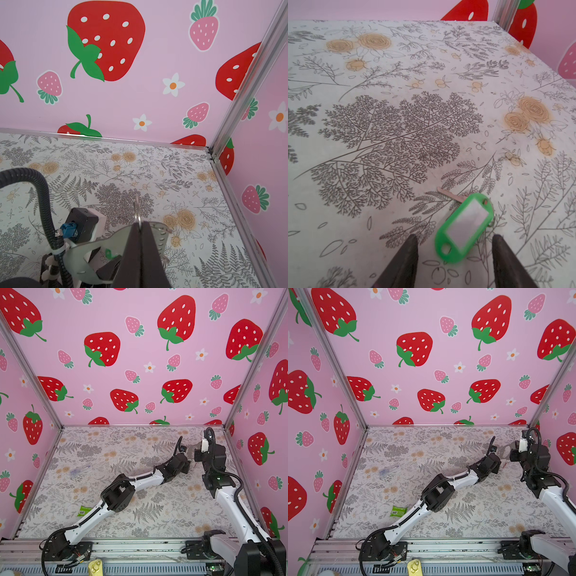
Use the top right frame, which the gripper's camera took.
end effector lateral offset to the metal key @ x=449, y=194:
0.3 cm to the left
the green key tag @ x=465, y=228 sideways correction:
0.8 cm to the right
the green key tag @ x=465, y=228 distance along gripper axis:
1.3 cm
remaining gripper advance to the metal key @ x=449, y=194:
3.3 cm
